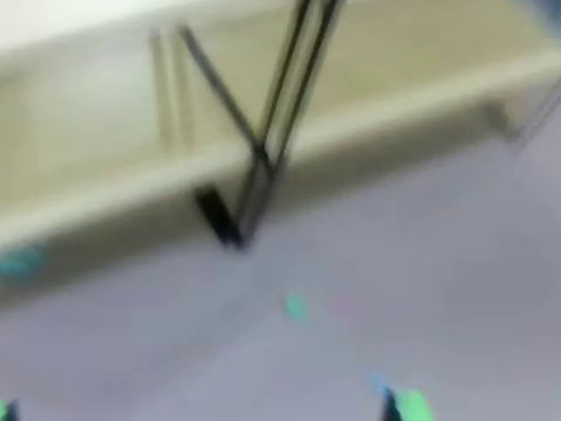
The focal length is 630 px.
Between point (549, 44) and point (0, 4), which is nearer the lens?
Point (0, 4)
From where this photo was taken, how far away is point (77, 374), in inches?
20.8 inches
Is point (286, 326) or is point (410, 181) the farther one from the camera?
Point (410, 181)
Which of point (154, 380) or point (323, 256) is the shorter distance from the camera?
Point (154, 380)
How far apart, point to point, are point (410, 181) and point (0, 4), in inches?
20.5 inches
